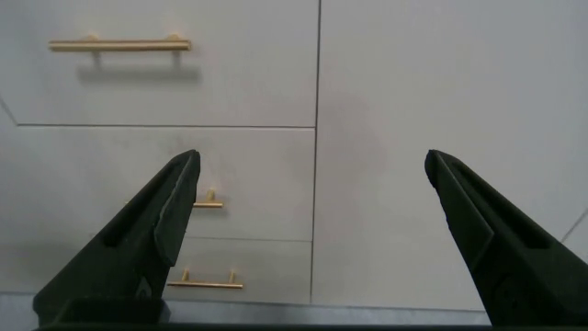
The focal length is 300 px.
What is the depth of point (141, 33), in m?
0.296
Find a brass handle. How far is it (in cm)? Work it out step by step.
Pixel: (90, 44)
Opposite edges: (49, 42), (190, 42)
Size in the image = 190 - 49 = 141 px
True size ~ 14.1 cm
Depth = focal length * true size / size in the image = 300 * 14.1 / 141 = 30.0 cm
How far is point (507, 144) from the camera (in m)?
0.371
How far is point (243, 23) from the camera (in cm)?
28.6
